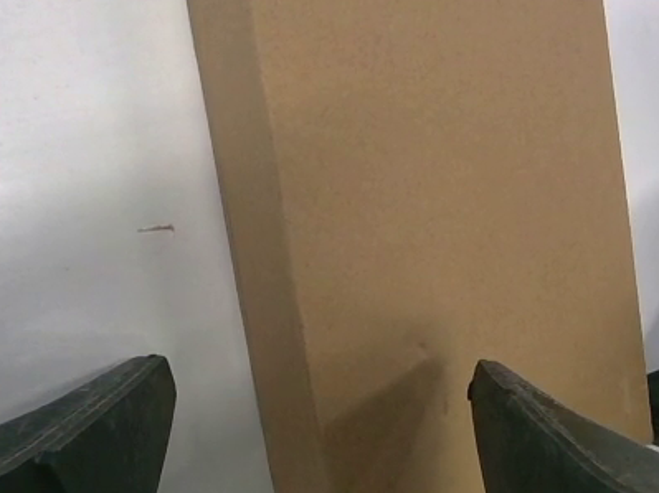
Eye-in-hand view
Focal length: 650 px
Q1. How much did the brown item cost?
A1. The photo can't show what it cost.

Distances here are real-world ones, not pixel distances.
Q2. How much is the distance from the point at [195, 325] to the point at [577, 459]?
A2. Roughly 98 millimeters

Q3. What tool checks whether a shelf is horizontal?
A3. A spirit level

Q4. How much distance separates the camera from the point at [58, 446]?
A4. Roughly 92 millimeters

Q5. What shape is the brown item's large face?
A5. The part in view looks flat and rectangular, with straight sides.

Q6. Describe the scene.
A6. A plain brown cardboard box or piece lies on a pale, slightly shiny surface, seen from close up. Two dark gripper fingers reach in from the bottom of the view. There is a small reddish-brown mark on the pale surface to the left.

Q7. The point at [314, 416] from the box at pixel [431, 193], distance?
A7. Roughly 62 millimeters

